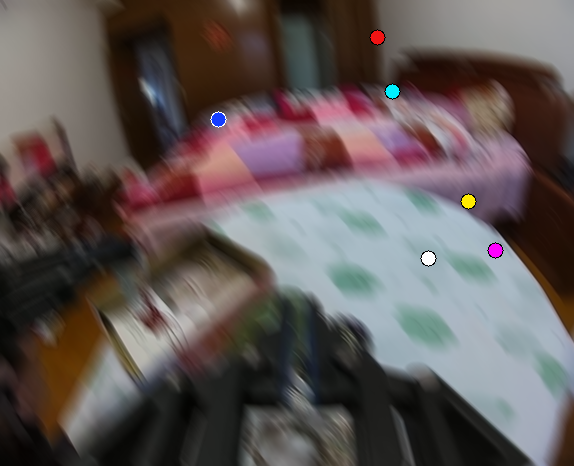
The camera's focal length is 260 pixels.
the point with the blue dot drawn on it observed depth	63.5 in
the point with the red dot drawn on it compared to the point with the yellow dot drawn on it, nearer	The point with the yellow dot drawn on it
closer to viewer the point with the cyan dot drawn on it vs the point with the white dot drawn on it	The point with the white dot drawn on it
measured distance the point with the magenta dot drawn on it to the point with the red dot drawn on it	142.3 in
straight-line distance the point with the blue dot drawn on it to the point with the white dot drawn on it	66.5 in
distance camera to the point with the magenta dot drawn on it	11.2 in
